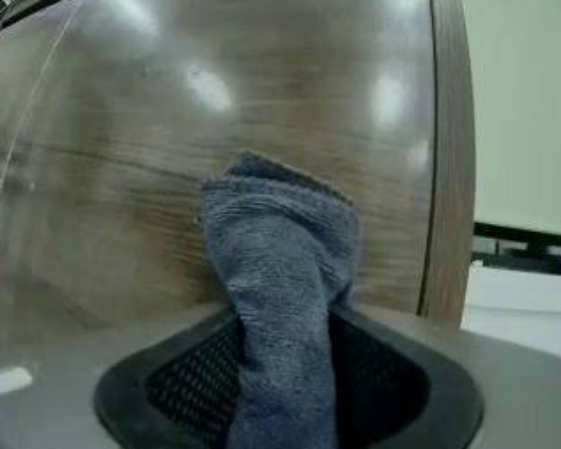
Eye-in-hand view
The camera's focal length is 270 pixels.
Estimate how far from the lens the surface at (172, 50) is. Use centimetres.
Somewhere near 14.9 cm.
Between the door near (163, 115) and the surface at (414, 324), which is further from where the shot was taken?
It would be the door near (163, 115).
